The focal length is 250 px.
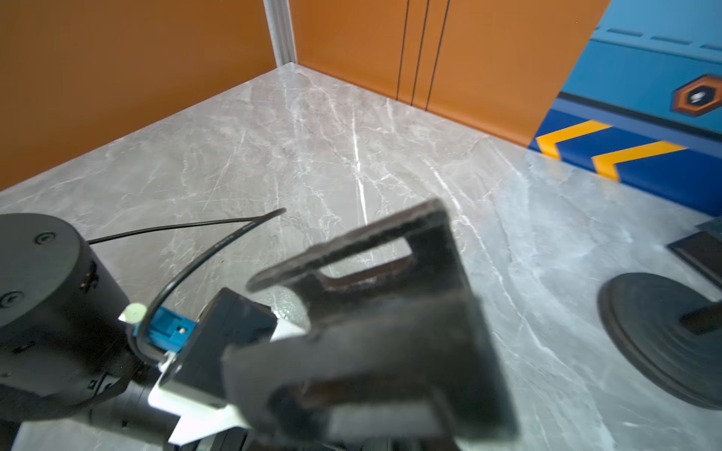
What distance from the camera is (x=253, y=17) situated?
1.923 feet

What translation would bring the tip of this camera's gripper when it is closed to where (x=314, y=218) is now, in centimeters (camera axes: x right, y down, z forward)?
(-5.2, -5.3, 23.9)

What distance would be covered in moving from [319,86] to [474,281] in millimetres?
502

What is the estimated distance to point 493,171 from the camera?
15.34 inches

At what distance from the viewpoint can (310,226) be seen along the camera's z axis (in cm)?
32.7

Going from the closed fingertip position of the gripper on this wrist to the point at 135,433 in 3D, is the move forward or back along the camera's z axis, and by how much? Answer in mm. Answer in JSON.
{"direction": "forward", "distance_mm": 43}

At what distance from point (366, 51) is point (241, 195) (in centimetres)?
40.5

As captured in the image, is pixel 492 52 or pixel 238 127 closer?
pixel 492 52

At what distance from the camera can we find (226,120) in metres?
0.487

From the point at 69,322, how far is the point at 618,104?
58.3cm

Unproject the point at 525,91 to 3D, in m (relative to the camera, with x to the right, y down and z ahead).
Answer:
(0.282, -0.195, 0.412)

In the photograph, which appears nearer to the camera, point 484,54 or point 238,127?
point 484,54

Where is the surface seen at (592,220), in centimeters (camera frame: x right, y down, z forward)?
(31.2, 0.0, 33.0)

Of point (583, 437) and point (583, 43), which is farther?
point (583, 43)

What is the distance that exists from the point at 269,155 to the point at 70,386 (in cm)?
34.4

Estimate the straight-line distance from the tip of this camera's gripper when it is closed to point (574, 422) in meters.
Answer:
0.229

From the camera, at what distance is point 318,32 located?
1.954ft

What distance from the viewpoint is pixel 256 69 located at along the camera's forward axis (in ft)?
2.116

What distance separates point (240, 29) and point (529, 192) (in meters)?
0.663

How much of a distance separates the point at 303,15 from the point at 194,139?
385mm

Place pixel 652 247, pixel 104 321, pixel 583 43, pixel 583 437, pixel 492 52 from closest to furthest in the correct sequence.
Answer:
pixel 104 321, pixel 583 437, pixel 652 247, pixel 583 43, pixel 492 52

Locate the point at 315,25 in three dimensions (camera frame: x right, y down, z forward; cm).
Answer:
(-8.8, -42.4, 59.0)

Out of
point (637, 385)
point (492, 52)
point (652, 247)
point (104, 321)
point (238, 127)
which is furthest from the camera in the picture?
point (238, 127)

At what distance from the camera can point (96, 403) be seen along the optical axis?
0.442 feet

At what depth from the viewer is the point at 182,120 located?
48.9cm

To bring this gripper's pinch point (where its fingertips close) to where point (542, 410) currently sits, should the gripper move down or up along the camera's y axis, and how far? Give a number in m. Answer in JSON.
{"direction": "down", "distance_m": 0.094}

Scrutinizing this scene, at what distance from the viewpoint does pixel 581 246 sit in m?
0.304
